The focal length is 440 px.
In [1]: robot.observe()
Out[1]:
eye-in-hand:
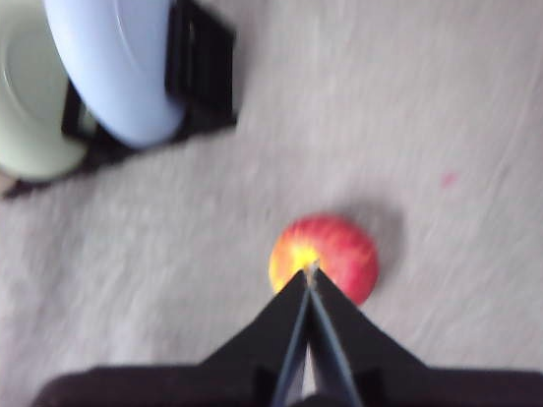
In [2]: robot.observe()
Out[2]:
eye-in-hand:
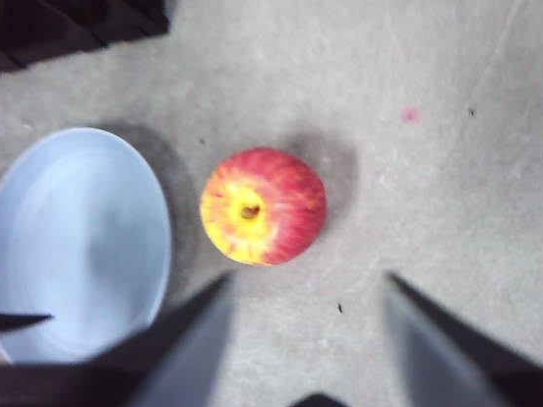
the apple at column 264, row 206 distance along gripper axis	11.6 cm
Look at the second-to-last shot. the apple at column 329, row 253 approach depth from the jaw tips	13.9 cm
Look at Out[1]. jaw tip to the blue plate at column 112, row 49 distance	26.9 cm
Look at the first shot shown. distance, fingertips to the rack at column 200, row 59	34.6 cm
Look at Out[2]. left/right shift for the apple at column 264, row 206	left: 2.6 cm
